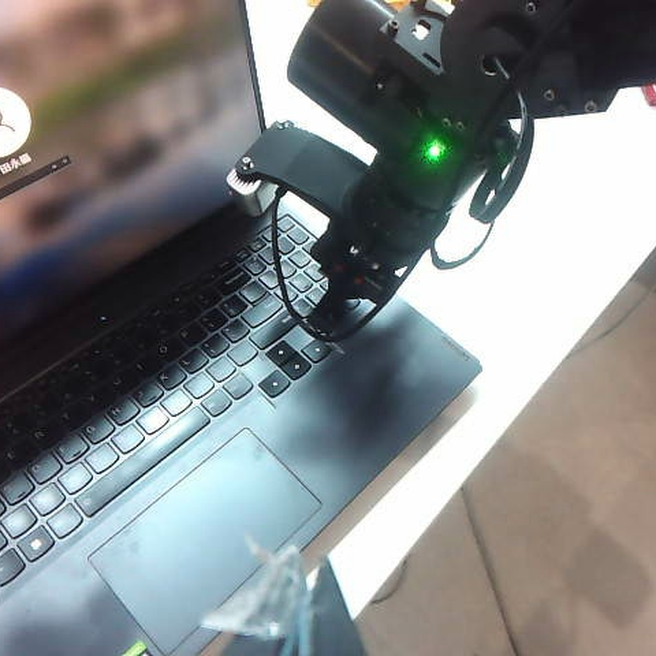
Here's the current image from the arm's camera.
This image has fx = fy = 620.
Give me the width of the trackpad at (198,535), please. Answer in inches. Close to 2.9 in.
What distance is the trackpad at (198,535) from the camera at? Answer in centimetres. 38.1 cm, roughly.
